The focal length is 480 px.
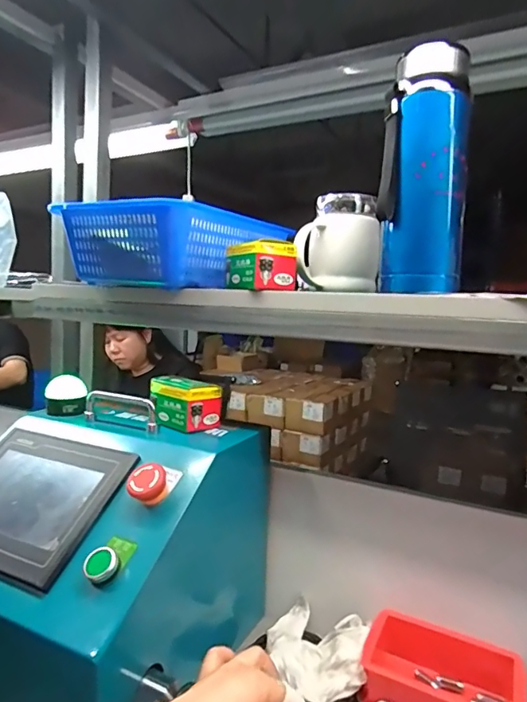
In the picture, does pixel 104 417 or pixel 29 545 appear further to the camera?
pixel 104 417

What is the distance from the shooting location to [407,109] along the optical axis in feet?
1.475

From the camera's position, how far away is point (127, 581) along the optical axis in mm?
415

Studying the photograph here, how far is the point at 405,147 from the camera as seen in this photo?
45.4 centimetres

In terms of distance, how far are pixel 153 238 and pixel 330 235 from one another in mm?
207

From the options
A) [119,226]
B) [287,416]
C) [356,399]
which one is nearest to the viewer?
[119,226]

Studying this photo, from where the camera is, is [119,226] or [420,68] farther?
[119,226]

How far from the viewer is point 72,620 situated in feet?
1.309

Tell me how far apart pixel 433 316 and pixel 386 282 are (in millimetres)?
68

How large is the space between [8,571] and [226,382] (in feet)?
4.915

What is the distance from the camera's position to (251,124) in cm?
95.9

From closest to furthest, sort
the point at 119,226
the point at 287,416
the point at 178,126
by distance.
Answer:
the point at 119,226
the point at 178,126
the point at 287,416

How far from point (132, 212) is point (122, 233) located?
0.040m

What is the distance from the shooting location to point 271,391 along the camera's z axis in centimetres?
252.5

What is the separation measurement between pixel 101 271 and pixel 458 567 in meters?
0.538

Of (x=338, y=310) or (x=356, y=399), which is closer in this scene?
(x=338, y=310)

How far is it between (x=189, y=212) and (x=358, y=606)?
0.505 metres

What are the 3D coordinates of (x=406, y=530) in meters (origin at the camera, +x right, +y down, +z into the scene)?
(0.167, 0.210, 0.561)

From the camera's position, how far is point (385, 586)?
0.568 metres

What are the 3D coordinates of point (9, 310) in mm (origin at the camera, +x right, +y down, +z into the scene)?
(-424, -67, 798)

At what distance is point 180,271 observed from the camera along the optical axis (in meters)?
0.552

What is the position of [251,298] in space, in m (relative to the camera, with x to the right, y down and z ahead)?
(-0.013, -0.058, 0.522)

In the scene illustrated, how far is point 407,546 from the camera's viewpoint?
55.9 centimetres
